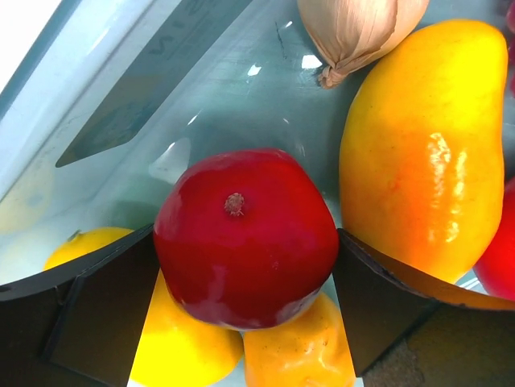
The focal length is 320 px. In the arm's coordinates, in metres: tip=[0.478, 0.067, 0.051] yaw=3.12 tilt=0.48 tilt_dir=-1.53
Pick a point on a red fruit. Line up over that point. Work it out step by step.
Red fruit: at (241, 234)
Spot straight below the gripper: (245, 233)
Gap right in the image ≈ 0.003 m
Gap up in the image ≈ 0.023 m
Image right, in the arm's axes = (cos(yaw), sin(yaw)) = (cos(3.12), sin(3.12)) = (-1.000, 0.022)
Image up, in the arm's axes = (-sin(yaw), cos(yaw)) = (-0.022, -1.000)
Move = gap right × image right + gap up × image up = 0.003 × (-1.000, 0.022) + 0.023 × (-0.022, -1.000) = (-0.004, -0.023) m
New position = tip + move = (0.478, 0.067) + (-0.004, -0.023) = (0.474, 0.044) m
Length of the move = √((-0.004)² + (-0.023)²) = 0.023 m
Lined up to begin with (within 0.02 m)? 0.023 ≥ 0.02, so no
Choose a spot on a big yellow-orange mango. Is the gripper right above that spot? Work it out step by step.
Big yellow-orange mango: at (418, 145)
Spot straight below the gripper: (245, 233)
Gap right in the image ≈ 0.062 m
Gap up in the image ≈ 0.048 m
Image right, in the arm's axes = (cos(yaw), sin(yaw)) = (cos(3.12), sin(3.12)) = (-1.000, 0.022)
Image up, in the arm's axes = (-sin(yaw), cos(yaw)) = (-0.022, -1.000)
Move = gap right × image right + gap up × image up = 0.062 × (-1.000, 0.022) + 0.048 × (-0.022, -1.000) = (-0.063, -0.047) m
New position = tip + move = (0.478, 0.067) + (-0.063, -0.047) = (0.415, 0.020) m
Length of the move = √((-0.063)² + (-0.047)²) = 0.079 m
Lined up (within 0.02 m)? 0.079 ≥ 0.02, so no
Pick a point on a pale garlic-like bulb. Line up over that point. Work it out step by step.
Pale garlic-like bulb: at (354, 32)
Spot straight below the gripper: (245, 233)
Gap right in the image ≈ 0.038 m
Gap up in the image ≈ 0.084 m
Image right, in the arm's axes = (cos(yaw), sin(yaw)) = (cos(3.12), sin(3.12)) = (-1.000, 0.022)
Image up, in the arm's axes = (-sin(yaw), cos(yaw)) = (-0.022, -1.000)
Move = gap right × image right + gap up × image up = 0.038 × (-1.000, 0.022) + 0.084 × (-0.022, -1.000) = (-0.040, -0.083) m
New position = tip + move = (0.478, 0.067) + (-0.040, -0.083) = (0.438, -0.016) m
Length of the move = √((-0.040)² + (-0.083)²) = 0.092 m
Lined up to begin with (within 0.02 m)? 0.092 ≥ 0.02, so no
